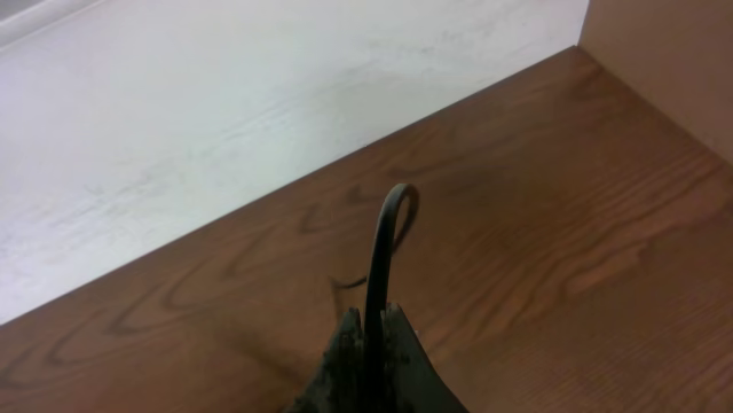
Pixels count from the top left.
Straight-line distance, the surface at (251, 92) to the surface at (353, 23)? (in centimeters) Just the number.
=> 15.4
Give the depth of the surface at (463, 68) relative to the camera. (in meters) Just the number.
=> 0.586
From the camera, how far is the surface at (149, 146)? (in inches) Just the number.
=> 18.8
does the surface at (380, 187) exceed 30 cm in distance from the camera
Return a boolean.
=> true
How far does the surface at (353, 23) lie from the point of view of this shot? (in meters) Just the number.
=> 0.457
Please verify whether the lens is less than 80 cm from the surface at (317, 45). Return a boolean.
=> true
